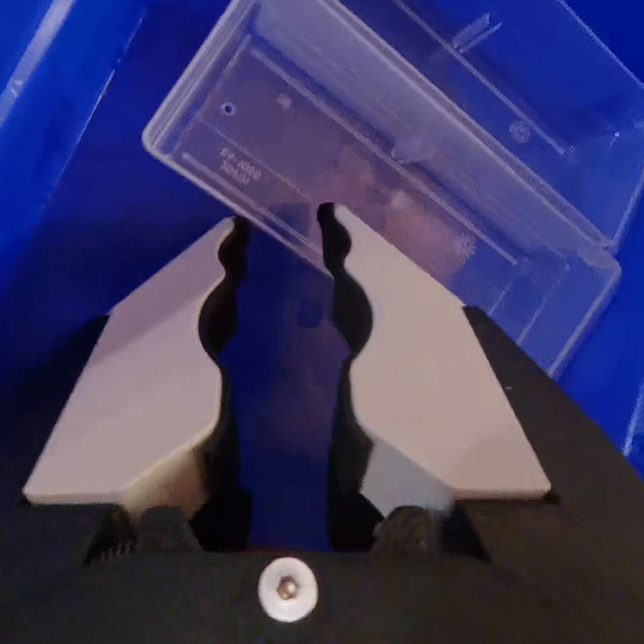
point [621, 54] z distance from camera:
17.1cm
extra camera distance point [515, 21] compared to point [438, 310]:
6.2cm
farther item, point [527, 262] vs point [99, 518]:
Point [527, 262]
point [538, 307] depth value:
17.7cm
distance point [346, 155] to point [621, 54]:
10.8cm
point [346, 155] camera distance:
15.9cm
